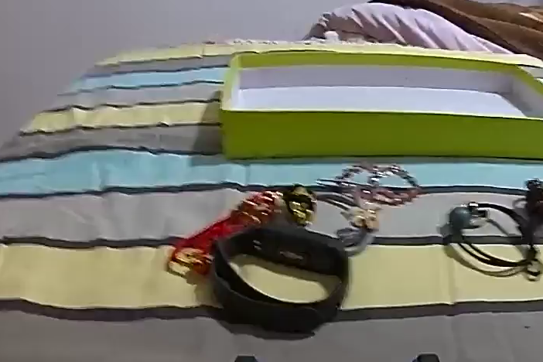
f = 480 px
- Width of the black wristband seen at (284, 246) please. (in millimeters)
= 62
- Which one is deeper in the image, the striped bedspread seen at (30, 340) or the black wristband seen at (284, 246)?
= black wristband
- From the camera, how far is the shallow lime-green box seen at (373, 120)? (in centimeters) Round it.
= 30
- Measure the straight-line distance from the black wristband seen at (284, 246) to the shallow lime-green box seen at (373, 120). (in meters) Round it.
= 0.12
